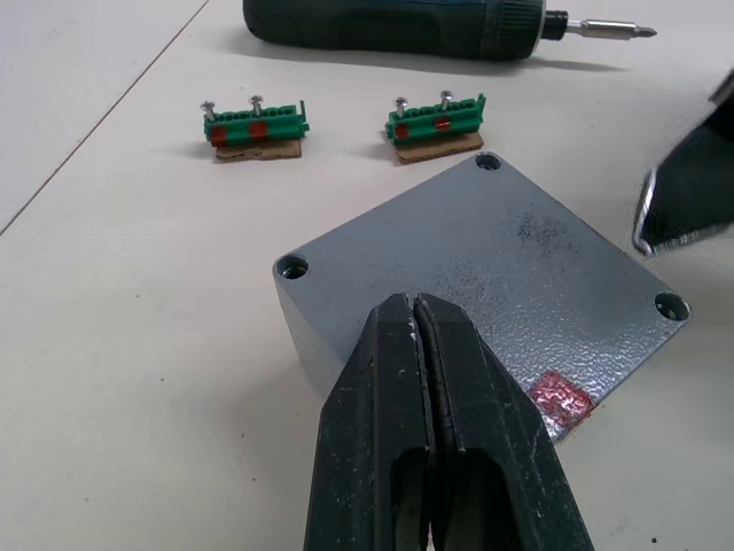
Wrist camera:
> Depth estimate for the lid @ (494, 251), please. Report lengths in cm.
11.9 centimetres
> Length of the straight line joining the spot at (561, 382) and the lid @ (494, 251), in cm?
3.8 centimetres
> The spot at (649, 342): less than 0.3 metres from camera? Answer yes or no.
yes
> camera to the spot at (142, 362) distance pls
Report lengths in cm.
15.9 centimetres
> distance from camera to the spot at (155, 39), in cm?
28.7 centimetres
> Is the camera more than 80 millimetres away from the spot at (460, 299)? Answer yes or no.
yes
